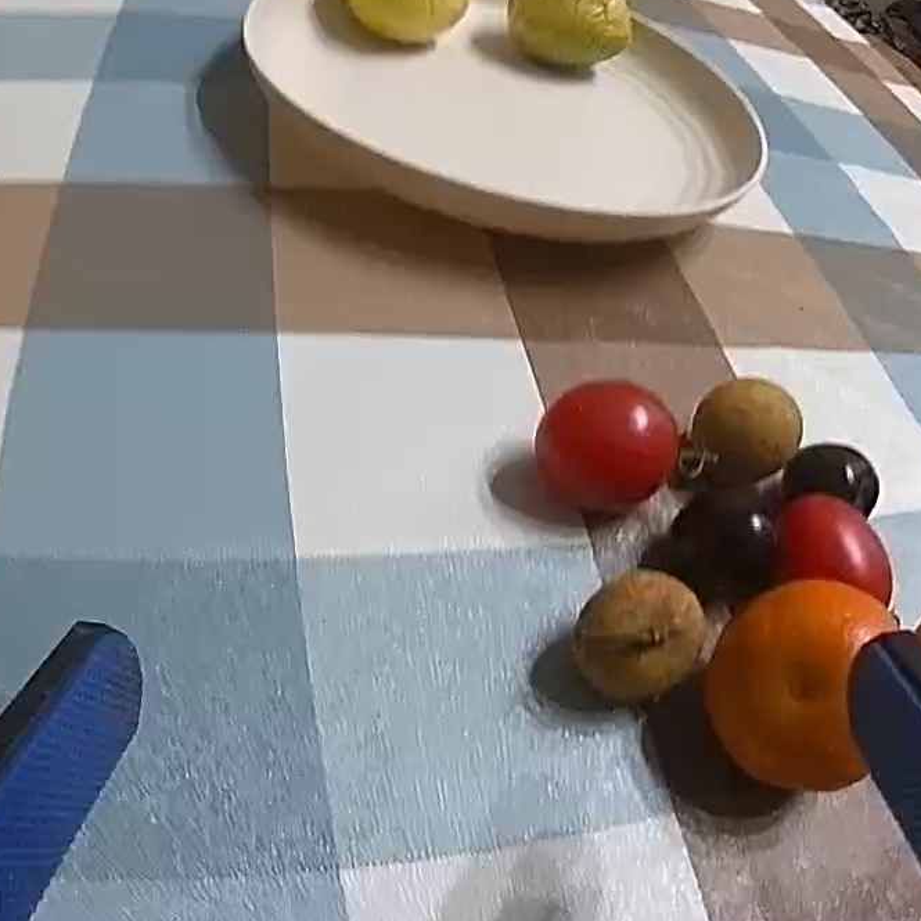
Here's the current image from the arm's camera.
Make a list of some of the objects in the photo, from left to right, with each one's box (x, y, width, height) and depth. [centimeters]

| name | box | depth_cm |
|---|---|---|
| red cherry tomato | [535, 381, 145, 129] | 18.1 |
| dark purple grape | [666, 488, 110, 113] | 17.7 |
| red cherry tomato | [776, 493, 117, 112] | 17.7 |
| dark purple grape | [783, 443, 96, 72] | 19.8 |

